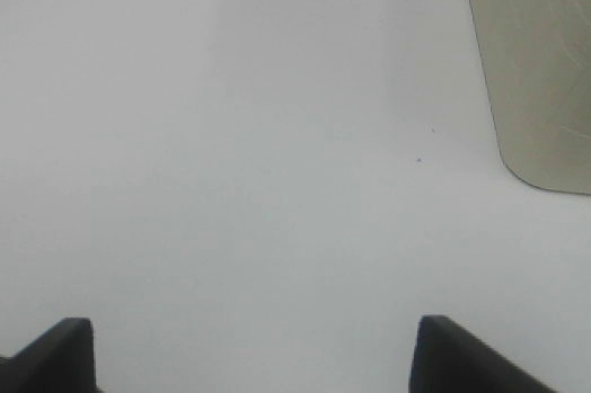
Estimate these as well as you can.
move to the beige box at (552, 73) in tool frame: Right by 194 millimeters / up by 26 millimeters / forward by 260 millimeters.
